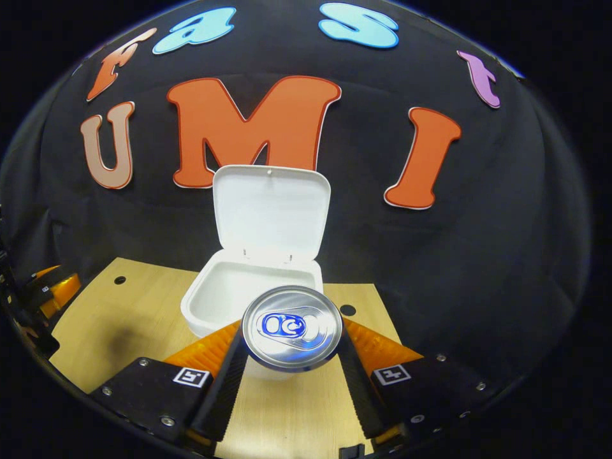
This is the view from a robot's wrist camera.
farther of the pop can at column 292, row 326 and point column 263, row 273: Point column 263, row 273.
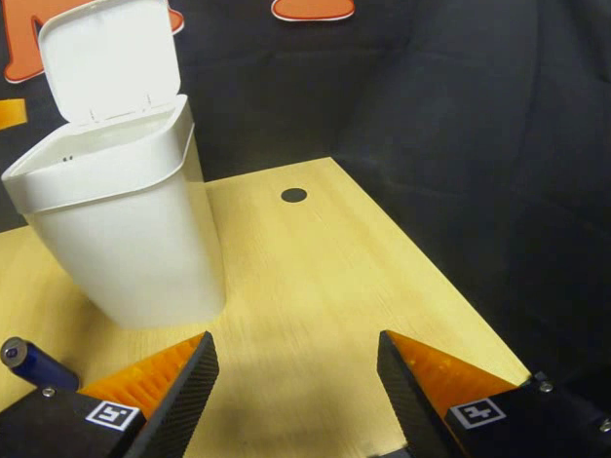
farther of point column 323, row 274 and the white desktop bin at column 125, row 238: Point column 323, row 274.
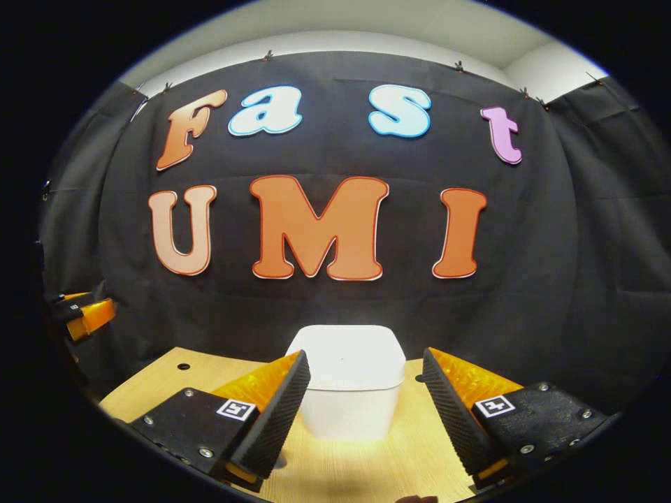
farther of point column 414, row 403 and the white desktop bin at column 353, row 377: Point column 414, row 403.
